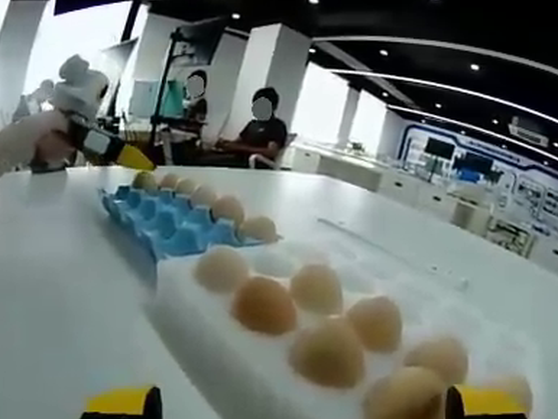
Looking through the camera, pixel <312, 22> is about 414.9 cm away.
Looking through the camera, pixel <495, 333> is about 21.2 cm away.
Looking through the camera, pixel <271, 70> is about 435.6 cm away.
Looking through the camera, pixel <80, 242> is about 29.9 cm away.
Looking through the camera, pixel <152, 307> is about 22.4 cm away.
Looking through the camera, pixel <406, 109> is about 601.1 cm away.
